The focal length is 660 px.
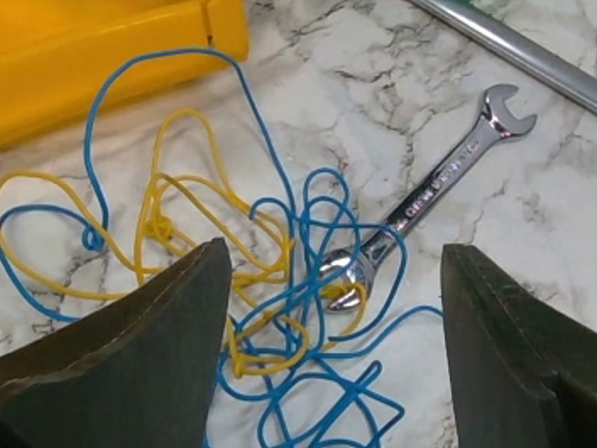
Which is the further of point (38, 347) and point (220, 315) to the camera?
point (220, 315)

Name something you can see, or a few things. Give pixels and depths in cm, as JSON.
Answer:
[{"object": "large yellow bin", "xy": [61, 76], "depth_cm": 23.5}]

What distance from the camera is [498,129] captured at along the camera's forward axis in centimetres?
30.8

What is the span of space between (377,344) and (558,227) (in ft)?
0.36

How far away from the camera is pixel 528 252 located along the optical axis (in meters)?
0.29

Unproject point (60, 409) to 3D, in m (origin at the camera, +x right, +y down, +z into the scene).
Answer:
(-0.024, 0.019, 0.071)

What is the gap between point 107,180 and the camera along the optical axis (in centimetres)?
26.4

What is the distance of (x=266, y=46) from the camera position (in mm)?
302

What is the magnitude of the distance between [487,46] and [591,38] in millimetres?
71

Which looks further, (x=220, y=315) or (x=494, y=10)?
(x=494, y=10)

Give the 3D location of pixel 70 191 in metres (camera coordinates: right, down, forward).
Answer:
(-0.084, -0.012, 0.257)

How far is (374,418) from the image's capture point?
9.94 inches

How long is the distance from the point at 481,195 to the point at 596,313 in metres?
0.07

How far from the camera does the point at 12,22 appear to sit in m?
0.28

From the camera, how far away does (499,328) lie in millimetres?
95

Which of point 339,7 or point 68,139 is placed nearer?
point 68,139

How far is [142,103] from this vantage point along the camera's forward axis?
279 mm

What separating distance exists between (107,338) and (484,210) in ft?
0.76
